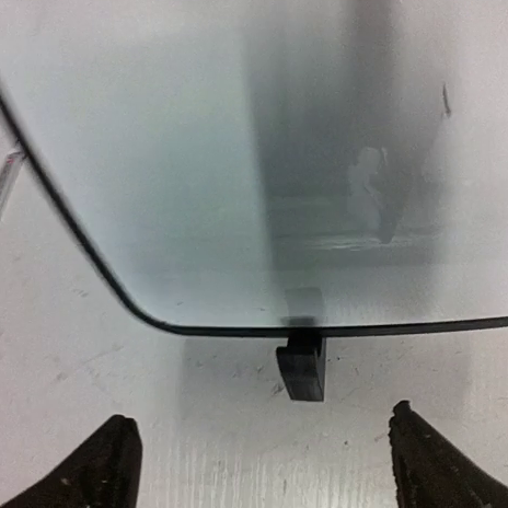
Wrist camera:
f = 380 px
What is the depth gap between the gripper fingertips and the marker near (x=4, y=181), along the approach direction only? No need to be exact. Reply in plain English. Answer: For the fingertips to be even with the marker near (x=4, y=181), the arm must advance 16 centimeters.
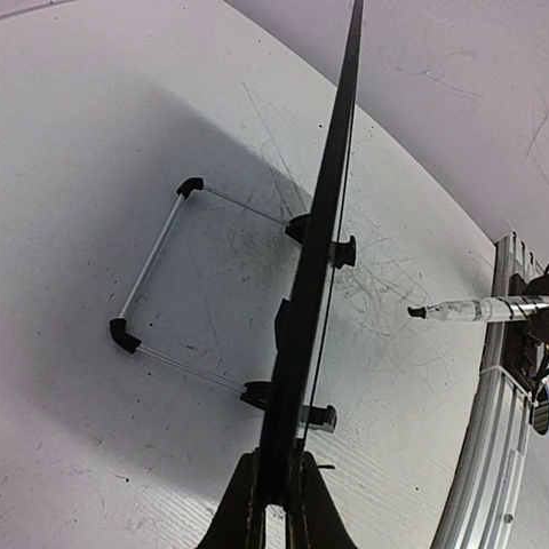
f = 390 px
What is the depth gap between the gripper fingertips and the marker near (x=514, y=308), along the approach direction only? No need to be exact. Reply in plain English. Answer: For the fingertips to be even with the marker near (x=514, y=308), the arm must advance 6 centimeters.
